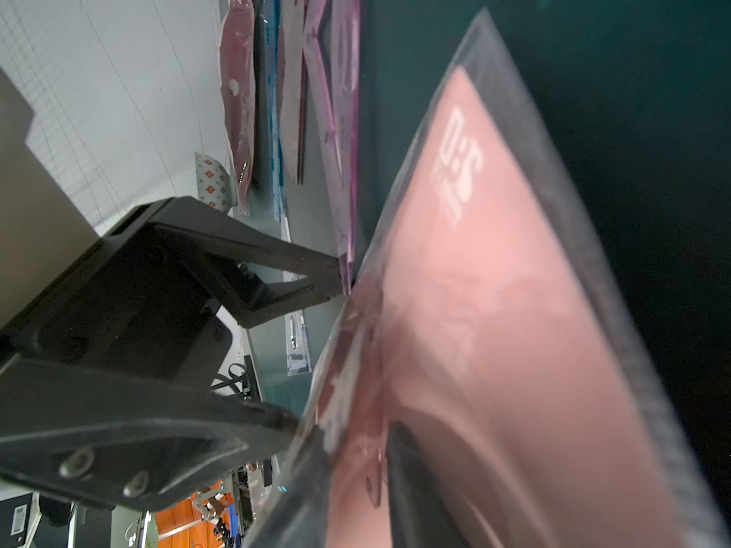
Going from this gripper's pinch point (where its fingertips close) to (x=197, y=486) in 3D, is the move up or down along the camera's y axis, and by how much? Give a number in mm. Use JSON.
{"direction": "down", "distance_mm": 23}

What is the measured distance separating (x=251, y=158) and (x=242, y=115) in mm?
35

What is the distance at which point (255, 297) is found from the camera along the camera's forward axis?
14.5 cm

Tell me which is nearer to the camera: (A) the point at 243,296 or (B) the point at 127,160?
(A) the point at 243,296

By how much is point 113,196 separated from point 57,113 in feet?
0.439

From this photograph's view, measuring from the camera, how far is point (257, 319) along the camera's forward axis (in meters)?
0.144

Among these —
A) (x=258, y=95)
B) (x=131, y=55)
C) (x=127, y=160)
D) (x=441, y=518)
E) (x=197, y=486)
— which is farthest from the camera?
(x=127, y=160)

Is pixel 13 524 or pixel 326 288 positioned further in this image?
pixel 13 524

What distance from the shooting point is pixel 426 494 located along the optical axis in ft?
0.226

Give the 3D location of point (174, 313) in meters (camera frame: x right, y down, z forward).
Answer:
(-0.083, 0.016, 0.129)

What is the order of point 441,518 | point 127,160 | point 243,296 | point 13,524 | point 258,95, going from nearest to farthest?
point 441,518 → point 243,296 → point 258,95 → point 127,160 → point 13,524

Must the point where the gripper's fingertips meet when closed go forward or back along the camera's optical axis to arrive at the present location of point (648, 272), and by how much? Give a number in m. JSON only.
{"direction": "back", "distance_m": 0.052}

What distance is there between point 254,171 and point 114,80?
0.405m

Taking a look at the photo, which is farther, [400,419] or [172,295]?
[172,295]

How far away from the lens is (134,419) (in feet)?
0.271

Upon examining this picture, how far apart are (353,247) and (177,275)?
0.260 feet

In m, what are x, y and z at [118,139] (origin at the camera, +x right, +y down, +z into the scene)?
(-0.431, -0.218, 0.507)

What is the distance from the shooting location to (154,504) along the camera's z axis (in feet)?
0.351

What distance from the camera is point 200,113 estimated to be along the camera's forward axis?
0.547 m

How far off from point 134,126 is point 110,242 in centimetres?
55.0

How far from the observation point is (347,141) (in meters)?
0.114

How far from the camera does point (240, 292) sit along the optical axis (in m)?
0.140

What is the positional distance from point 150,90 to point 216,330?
1.866 feet

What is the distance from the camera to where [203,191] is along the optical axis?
1.528 ft

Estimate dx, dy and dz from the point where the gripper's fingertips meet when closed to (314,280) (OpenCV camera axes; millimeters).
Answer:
(-17, -47, 34)

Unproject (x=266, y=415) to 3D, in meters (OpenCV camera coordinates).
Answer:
(-0.030, 0.040, 0.093)

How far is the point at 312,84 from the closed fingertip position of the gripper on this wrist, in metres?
0.143
